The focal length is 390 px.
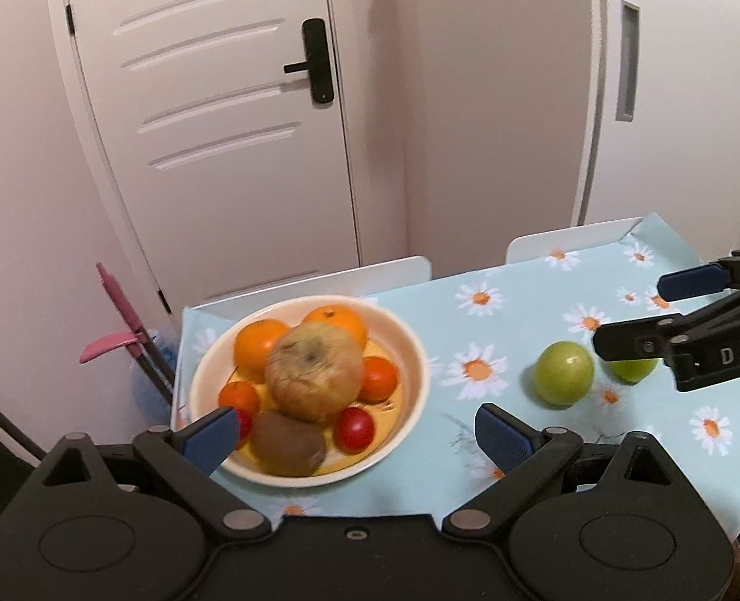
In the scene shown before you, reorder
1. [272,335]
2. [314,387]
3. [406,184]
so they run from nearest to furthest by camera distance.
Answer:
[314,387] < [272,335] < [406,184]

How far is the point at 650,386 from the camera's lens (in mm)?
299

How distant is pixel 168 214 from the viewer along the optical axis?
44.15 inches

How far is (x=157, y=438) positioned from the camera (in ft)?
0.285

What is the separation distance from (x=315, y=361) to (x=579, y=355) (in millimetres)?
209

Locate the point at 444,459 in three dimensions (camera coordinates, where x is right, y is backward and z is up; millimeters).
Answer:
(58, -274, -121)

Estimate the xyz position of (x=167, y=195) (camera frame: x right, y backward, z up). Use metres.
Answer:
(-0.645, -1.086, 0.346)

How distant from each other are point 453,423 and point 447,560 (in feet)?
0.859

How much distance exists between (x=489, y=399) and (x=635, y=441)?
242 mm

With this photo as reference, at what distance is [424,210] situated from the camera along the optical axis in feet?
3.918

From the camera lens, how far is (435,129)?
37.45 inches

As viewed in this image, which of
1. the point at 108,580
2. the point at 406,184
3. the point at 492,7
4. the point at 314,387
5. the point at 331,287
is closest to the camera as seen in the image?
the point at 108,580

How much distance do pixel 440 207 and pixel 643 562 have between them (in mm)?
1090

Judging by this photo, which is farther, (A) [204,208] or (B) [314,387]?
(A) [204,208]

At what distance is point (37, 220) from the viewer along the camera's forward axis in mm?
640

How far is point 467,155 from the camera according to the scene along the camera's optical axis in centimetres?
83.2

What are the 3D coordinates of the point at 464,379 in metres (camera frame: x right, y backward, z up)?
(0.085, -0.333, -0.070)

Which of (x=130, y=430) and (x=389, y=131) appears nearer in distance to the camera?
(x=130, y=430)

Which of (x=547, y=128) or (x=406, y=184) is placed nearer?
(x=547, y=128)

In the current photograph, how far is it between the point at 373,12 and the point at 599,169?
2.773 ft

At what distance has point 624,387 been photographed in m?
0.304

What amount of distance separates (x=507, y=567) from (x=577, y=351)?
278 mm

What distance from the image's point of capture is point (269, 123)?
41.60 inches
